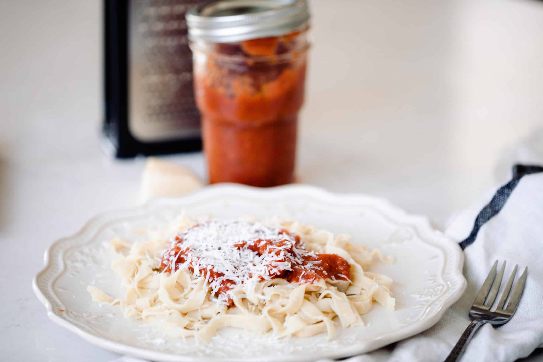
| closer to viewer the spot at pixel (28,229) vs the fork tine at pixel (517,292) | fork tine at pixel (517,292) |
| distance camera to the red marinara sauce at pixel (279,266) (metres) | 0.51 |
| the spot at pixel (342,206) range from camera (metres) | 0.64 |
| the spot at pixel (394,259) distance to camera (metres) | 0.56 |
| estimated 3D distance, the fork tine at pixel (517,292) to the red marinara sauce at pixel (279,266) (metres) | 0.14 |
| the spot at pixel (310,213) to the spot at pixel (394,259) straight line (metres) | 0.10 |
